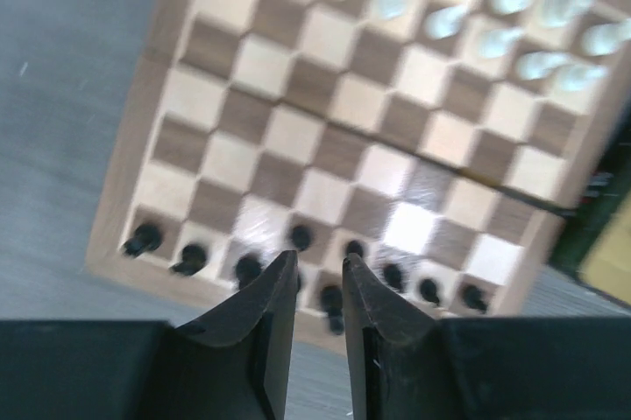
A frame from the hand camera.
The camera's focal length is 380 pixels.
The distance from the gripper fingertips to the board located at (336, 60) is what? roughly 134 millimetres
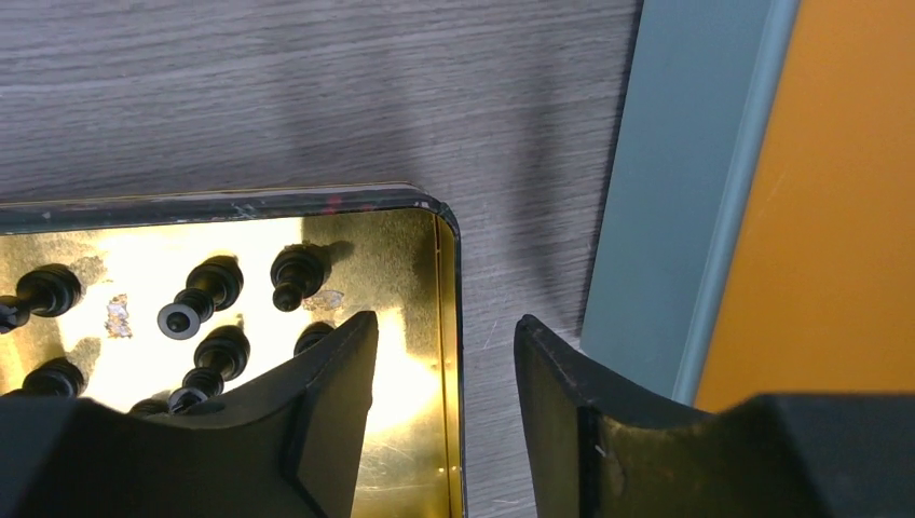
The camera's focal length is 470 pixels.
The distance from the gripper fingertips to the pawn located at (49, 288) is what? roughly 139 millimetres
